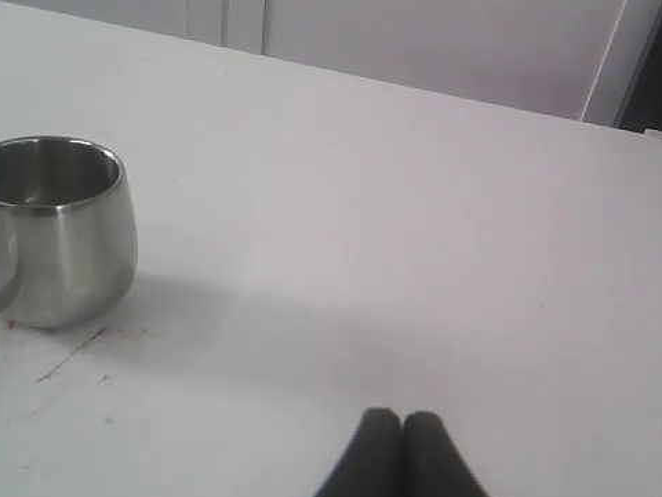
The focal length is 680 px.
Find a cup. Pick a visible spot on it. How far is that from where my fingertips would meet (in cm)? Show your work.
Where the fingertips would meet: at (399, 457), depth ≈ 12.0 cm
Cup: at (53, 231), depth ≈ 31.8 cm
Ahead = object depth - fingertip depth = 31.8 - 12.0 = 19.8 cm
Right of the fingertips ≈ -16.2 cm
Down from the fingertips ≈ -5.3 cm
Distance = √(ahead² + right² + down²) = √(19.8² + (-16.2)² + (-5.3)²) = 26.1 cm
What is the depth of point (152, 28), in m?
0.826
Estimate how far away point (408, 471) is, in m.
0.094
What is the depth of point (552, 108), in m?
0.841
